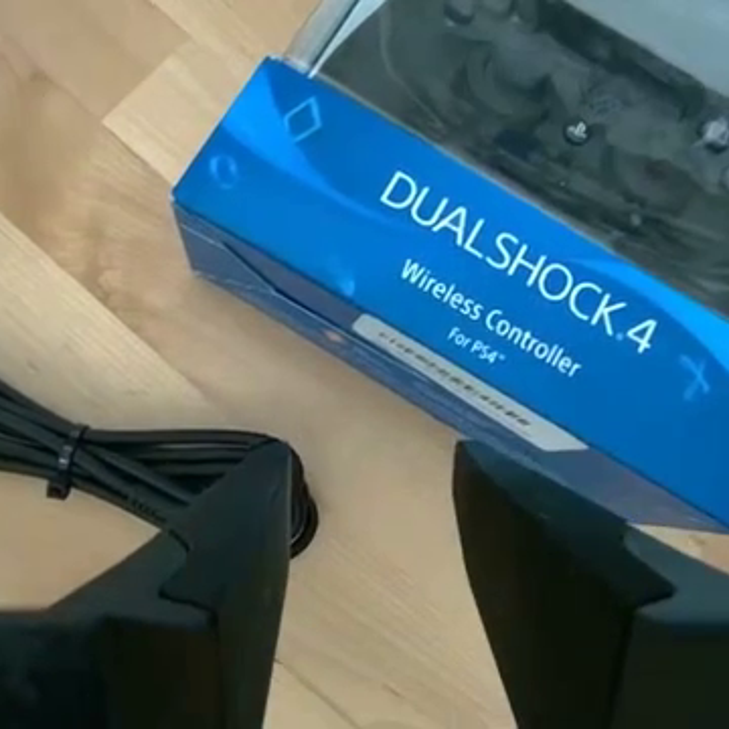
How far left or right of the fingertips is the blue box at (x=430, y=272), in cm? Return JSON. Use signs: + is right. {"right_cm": 1.9}
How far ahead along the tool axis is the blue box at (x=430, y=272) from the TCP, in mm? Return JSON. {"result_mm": 70}
